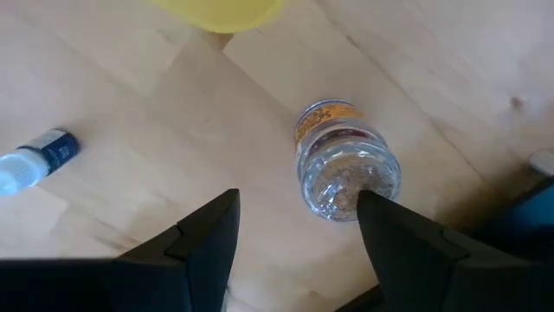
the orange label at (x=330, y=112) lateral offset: right: 1.5 centimetres
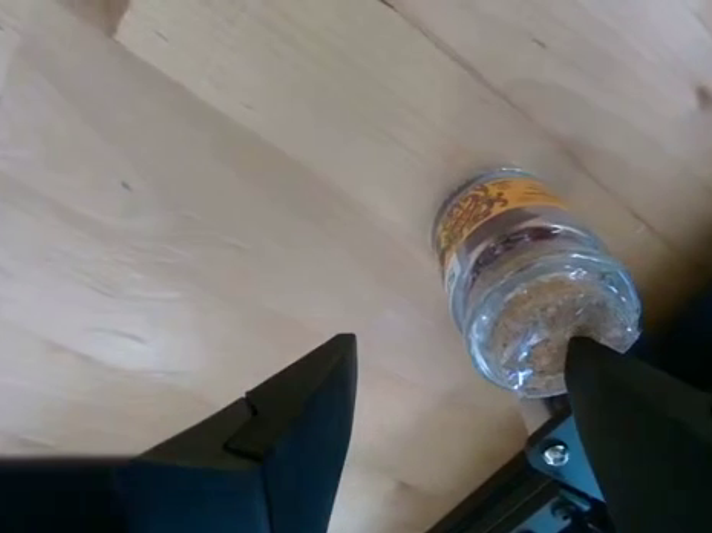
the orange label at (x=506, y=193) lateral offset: right: 1.2 centimetres
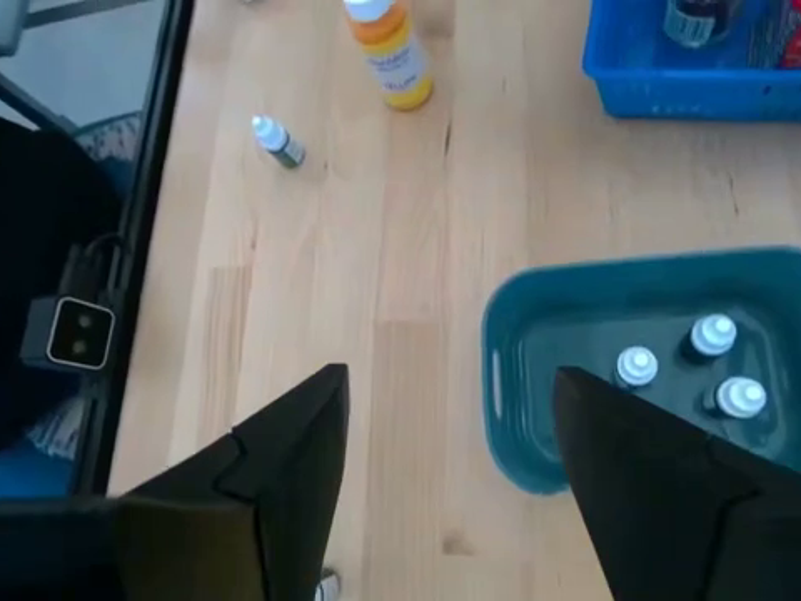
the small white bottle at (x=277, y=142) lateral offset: left: 9.8 centimetres
